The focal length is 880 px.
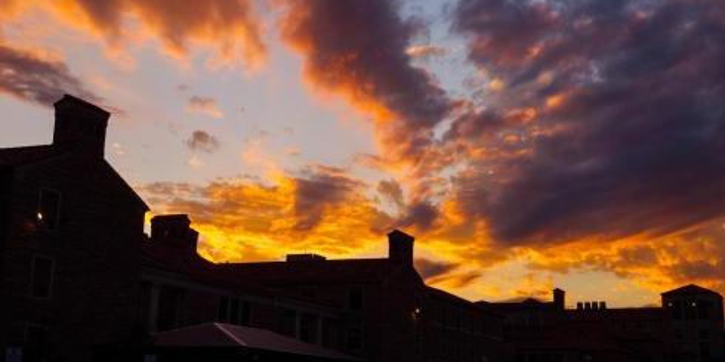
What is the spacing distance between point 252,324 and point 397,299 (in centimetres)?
1663

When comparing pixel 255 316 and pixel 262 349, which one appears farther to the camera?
pixel 255 316

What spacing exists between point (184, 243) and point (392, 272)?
17.2 m

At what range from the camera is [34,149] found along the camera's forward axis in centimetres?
4116

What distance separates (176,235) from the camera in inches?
2404

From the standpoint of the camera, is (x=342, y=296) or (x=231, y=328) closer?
(x=231, y=328)

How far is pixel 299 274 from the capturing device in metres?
70.5

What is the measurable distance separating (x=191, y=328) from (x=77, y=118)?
11.5 meters

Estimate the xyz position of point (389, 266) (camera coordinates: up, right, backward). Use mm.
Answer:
(-6876, 2190, -70377)

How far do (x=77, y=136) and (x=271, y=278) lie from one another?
30059mm

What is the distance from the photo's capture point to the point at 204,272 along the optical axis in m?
55.6

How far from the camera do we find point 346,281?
68349mm

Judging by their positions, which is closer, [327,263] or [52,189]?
[52,189]

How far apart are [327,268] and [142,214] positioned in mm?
28523

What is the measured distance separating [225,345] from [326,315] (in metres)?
26.7

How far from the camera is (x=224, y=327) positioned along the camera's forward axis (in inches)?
1670

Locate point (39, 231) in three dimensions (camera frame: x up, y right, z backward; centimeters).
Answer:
(-219, -1408, -3844)

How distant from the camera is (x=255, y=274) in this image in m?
71.1

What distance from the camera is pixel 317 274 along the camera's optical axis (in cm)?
7032

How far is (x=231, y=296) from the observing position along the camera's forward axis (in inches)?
2136

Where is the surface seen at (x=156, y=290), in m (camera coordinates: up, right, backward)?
(-5.81, -10.95, -46.75)

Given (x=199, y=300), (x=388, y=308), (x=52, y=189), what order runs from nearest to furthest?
(x=52, y=189)
(x=199, y=300)
(x=388, y=308)

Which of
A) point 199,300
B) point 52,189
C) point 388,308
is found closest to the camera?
point 52,189
